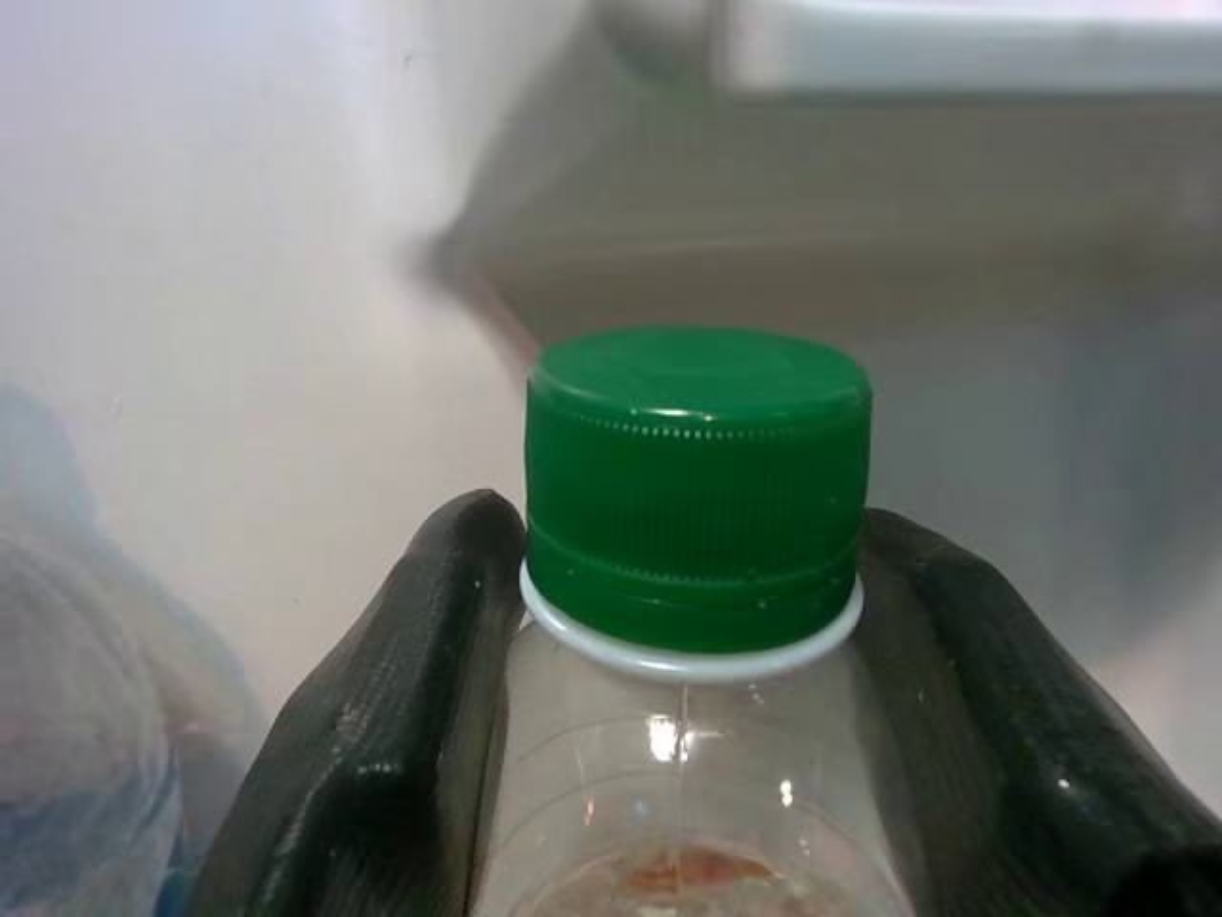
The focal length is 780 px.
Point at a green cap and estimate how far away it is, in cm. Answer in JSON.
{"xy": [697, 488], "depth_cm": 6.0}
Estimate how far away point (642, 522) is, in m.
0.062
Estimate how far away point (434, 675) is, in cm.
6.2
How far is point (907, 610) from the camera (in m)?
0.072
